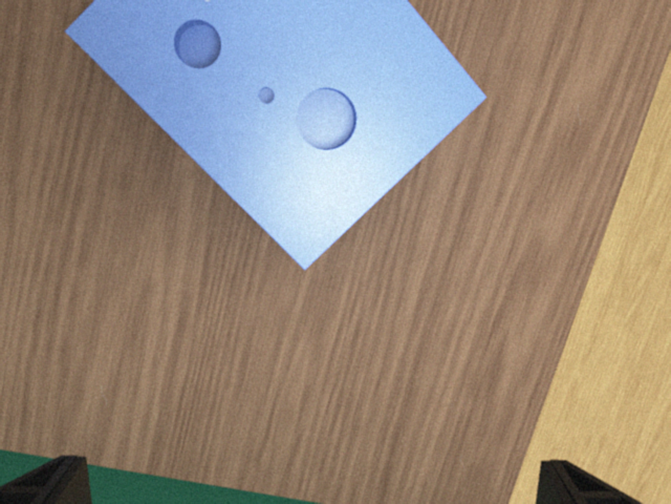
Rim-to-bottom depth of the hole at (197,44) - 2 centimeters
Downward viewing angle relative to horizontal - 76 degrees
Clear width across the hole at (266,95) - 1 centimeter
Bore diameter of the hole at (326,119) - 4 centimeters
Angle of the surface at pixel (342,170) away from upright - 90 degrees
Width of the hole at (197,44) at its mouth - 3 centimeters
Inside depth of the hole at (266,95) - 1 centimeter
